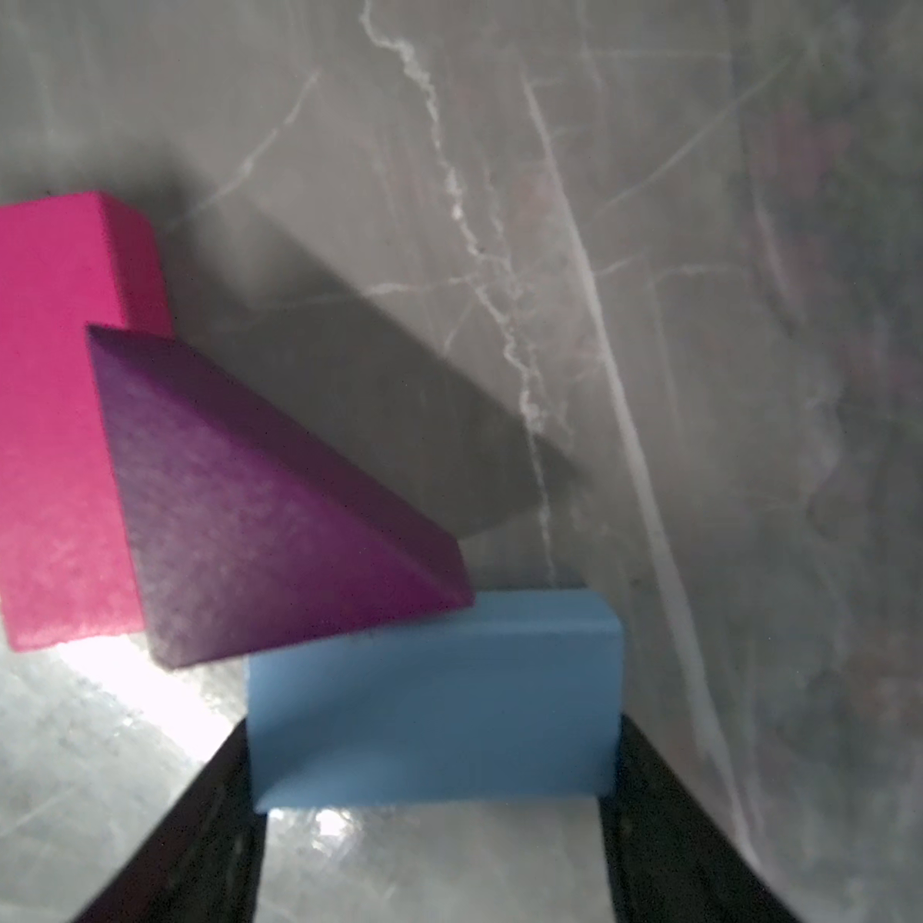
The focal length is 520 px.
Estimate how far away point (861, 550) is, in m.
0.10
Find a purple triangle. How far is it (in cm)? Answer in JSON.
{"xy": [264, 571], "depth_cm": 6.2}
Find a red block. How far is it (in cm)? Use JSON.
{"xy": [33, 271], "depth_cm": 7.0}
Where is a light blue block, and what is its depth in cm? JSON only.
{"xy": [459, 706], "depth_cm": 7.9}
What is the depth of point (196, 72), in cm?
8.5
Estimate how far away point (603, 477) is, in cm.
9.6
